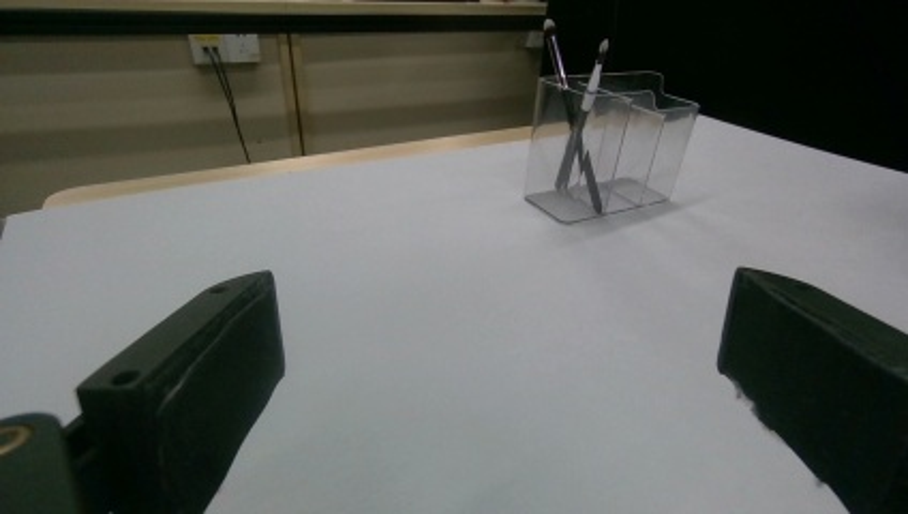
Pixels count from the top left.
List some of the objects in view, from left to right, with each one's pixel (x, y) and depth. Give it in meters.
- black cable: [210, 52], 1.214 m
- white power outlet: [232, 48], 1.236 m
- makeup brush: [574, 144], 0.336 m
- clear plastic pen holder: [628, 150], 0.356 m

